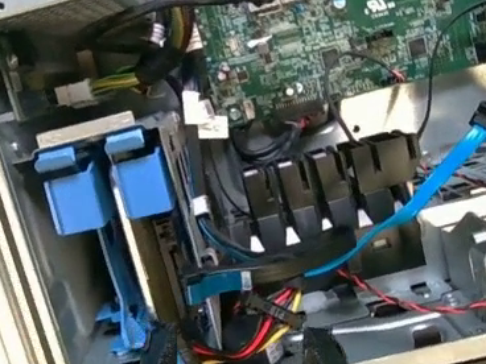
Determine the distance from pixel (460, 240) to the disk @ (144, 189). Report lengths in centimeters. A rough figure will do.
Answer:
16 centimetres
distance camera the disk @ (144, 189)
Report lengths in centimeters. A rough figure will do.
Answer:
23 centimetres
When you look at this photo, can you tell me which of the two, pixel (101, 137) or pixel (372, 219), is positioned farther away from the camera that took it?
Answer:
pixel (372, 219)
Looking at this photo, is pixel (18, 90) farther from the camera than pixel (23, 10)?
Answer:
yes
